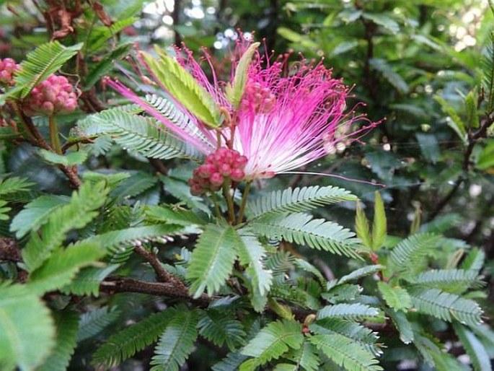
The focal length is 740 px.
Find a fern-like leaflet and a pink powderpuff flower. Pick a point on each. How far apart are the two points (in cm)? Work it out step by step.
Fern-like leaflet: pixel (297, 200), depth ≈ 18.5 cm
Pink powderpuff flower: pixel (267, 113), depth ≈ 18.3 cm
Gap in the image plane ≈ 2.3 cm
Depth gap = 18.5 − 18.3 = 0.2 cm
Straight-line distance = √(gap in the image plane² + depth gap²) = √(2.3² + 0.2²) = 2.3 cm
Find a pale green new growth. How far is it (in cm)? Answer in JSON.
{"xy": [183, 87], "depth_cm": 16.2}
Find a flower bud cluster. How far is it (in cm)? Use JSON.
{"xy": [218, 170], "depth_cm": 17.2}
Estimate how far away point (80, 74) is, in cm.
22.9
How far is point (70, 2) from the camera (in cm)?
23.5
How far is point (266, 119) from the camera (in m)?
0.18
